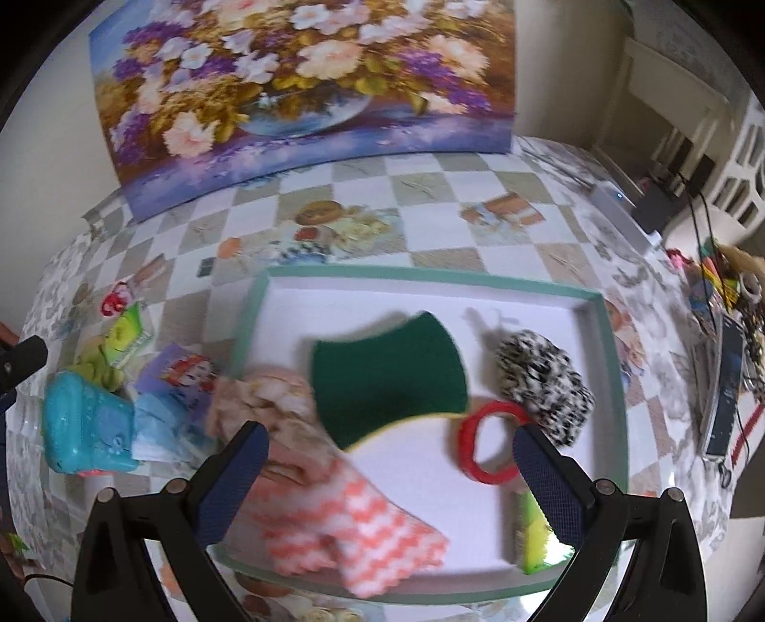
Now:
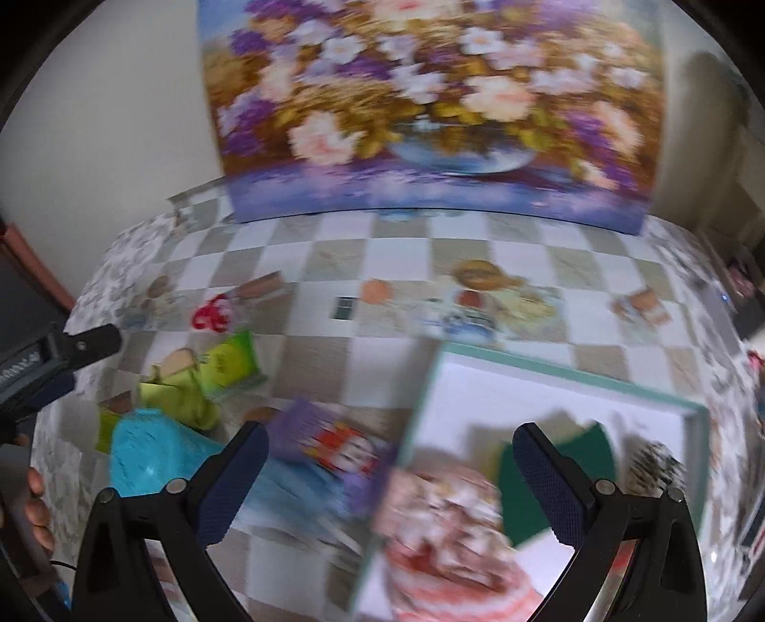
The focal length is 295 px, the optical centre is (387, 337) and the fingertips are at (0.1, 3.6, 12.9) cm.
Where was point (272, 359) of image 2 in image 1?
[156, 322]
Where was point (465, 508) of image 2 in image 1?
[276, 403]
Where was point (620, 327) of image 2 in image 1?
[472, 230]
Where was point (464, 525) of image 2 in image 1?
[278, 420]
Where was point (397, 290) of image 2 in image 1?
[246, 242]
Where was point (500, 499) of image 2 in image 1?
[313, 395]
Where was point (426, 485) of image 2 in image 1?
[241, 386]
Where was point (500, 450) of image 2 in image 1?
[313, 350]
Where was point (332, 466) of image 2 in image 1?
[180, 384]
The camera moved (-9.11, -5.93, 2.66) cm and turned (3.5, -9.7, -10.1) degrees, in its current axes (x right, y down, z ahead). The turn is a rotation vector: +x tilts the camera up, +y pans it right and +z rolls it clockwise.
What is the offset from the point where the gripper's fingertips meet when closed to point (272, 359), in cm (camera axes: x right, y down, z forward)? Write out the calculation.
In image 1: (156, 322)
Lens distortion: too large to triangulate
Estimated depth ≈ 25.3 cm
Right of the camera ≈ -10.5 cm
Down from the camera ≈ 2.1 cm
Offset = (right, down, depth) - fingertips = (-10.5, 2.1, 25.3) - (0.1, 3.6, 12.9) = (-10.6, -1.5, 12.4) cm
Is that point where the fingertips would close? no
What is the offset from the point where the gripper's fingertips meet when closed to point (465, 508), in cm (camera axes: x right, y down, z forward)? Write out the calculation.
In image 1: (276, 403)
Lens distortion: too large to triangulate
Estimated depth ≈ 14.7 cm
Right of the camera ≈ 4.6 cm
Down from the camera ≈ 10.0 cm
Offset = (right, down, depth) - fingertips = (4.6, 10.0, 14.7) - (0.1, 3.6, 12.9) = (4.5, 6.4, 1.8) cm
Is that point where the fingertips would close? no
